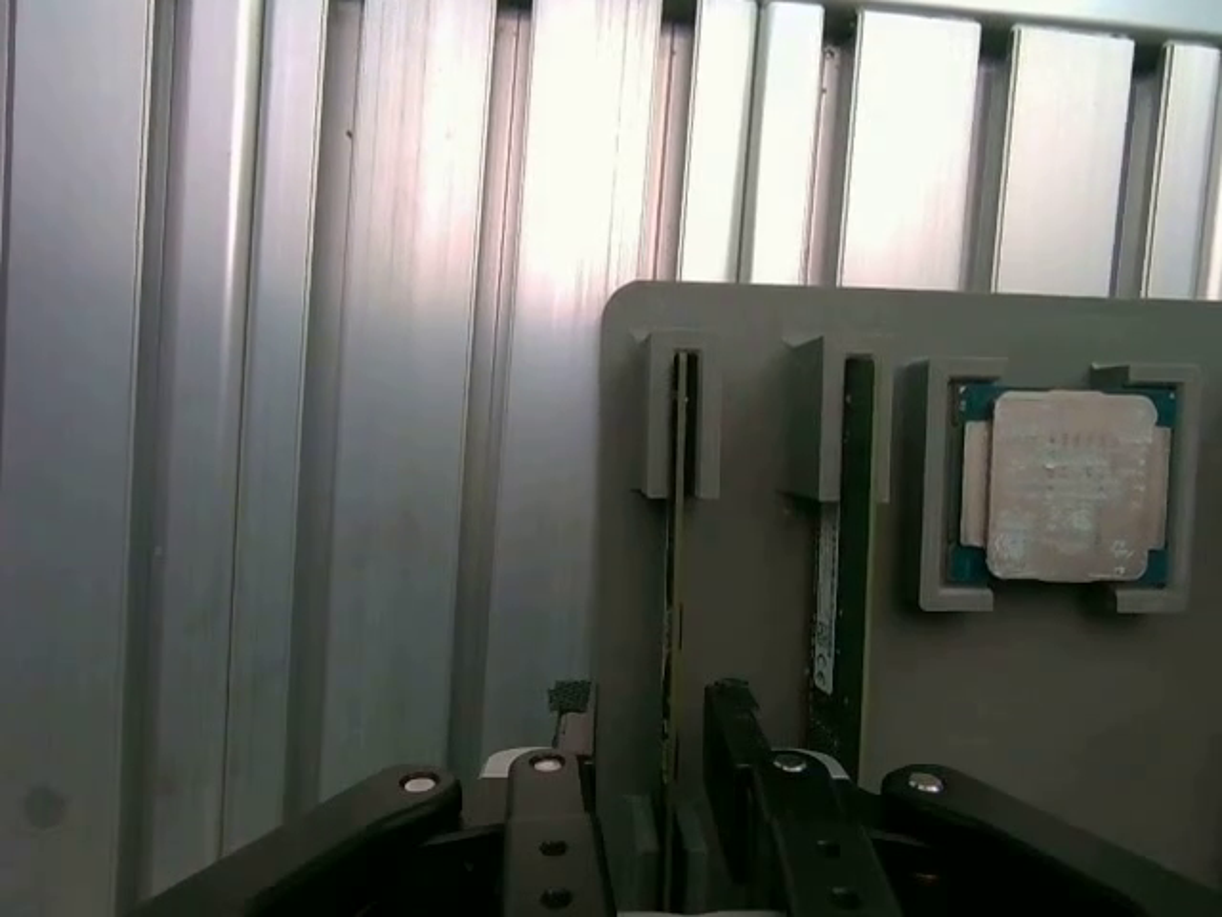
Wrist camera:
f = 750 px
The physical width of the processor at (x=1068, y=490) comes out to 2in.
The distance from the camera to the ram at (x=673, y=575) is 6in.
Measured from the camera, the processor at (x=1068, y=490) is 7in away.
